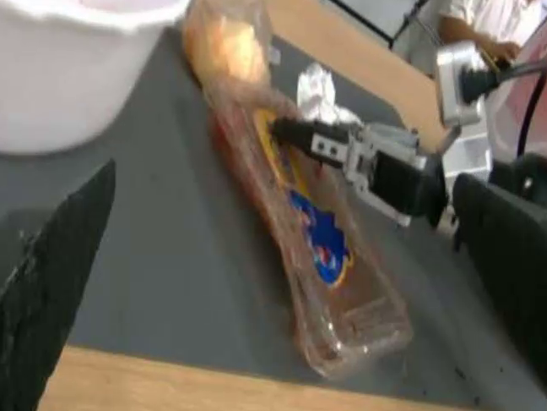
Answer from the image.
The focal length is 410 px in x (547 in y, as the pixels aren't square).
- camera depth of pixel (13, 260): 7.6 centimeters.
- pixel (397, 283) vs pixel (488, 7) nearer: Pixel (397, 283).
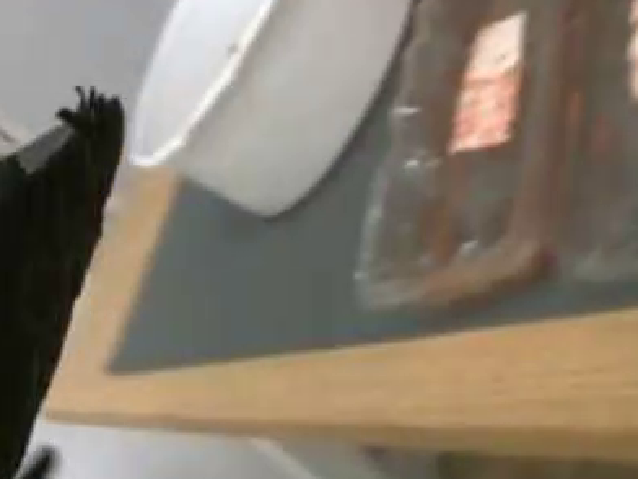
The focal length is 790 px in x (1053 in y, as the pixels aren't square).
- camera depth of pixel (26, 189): 10.2 centimeters.
